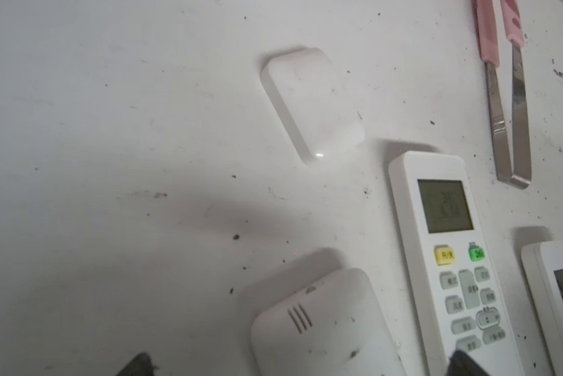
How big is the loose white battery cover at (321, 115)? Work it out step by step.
Real size ≈ 5.2 cm
Opposite edges: (288, 52), (340, 152)
Apparent size = √((340 − 288)² + (152 − 52)²) = 113 px
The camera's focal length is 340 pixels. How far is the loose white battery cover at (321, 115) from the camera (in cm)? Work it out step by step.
Distance = focal length × real size ÷ apparent size = 340 × 5.2 ÷ 113 = 15.6 cm
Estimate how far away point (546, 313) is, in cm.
21.1
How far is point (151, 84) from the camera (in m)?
0.137
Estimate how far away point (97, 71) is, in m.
0.127
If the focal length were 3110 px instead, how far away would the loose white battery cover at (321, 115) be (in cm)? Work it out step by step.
Distance = focal length × real size ÷ apparent size = 3110 × 5.2 ÷ 113 = 143.1 cm
